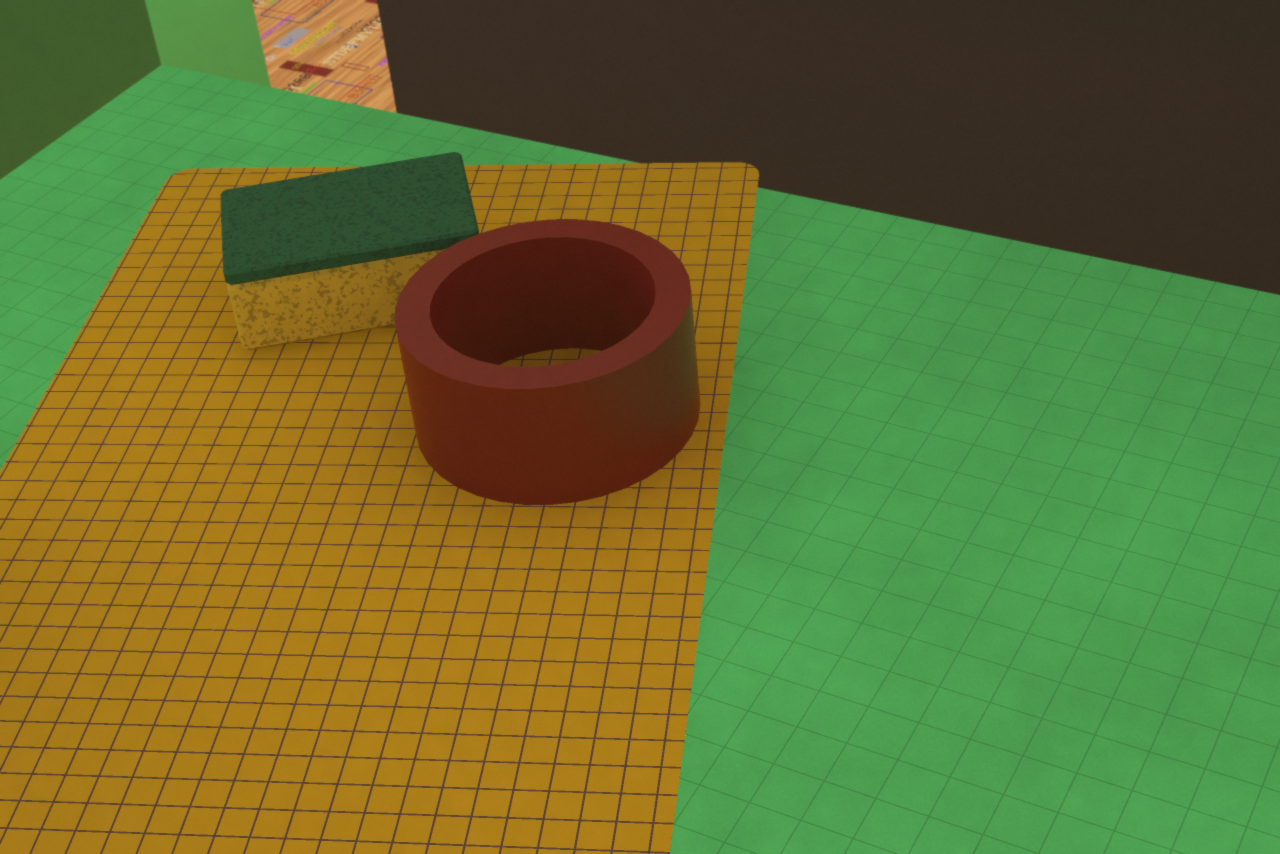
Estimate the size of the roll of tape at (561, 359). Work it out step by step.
Actual span ≈ 9.6 cm
Opposite edges: (407, 389), (694, 334)
Span in the image = √((694 - 407)² + (389 - 334)²) = 292 px
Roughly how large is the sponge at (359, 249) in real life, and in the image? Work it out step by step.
Actual span ≈ 9.3 cm
Opposite edges: (223, 272), (478, 229)
Span in the image = √((478 - 223)² + (272 - 229)²) = 259 px
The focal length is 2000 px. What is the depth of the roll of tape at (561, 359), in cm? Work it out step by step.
Depth = focal length · actual span / span in the image = 2000 · 9.6 / 292 = 65.8 cm
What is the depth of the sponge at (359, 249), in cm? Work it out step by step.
Depth = focal length · actual span / span in the image = 2000 · 9.3 / 259 = 71.8 cm
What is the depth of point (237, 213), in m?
0.753
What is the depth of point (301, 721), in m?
0.591
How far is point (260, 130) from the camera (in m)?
0.877
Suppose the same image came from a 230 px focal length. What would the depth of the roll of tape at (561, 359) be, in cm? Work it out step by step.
Depth = focal length · actual span / span in the image = 230 · 9.6 / 292 = 7.6 cm
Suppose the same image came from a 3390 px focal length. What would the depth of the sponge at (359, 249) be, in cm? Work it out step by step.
Depth = focal length · actual span / span in the image = 3390 · 9.3 / 259 = 121.7 cm
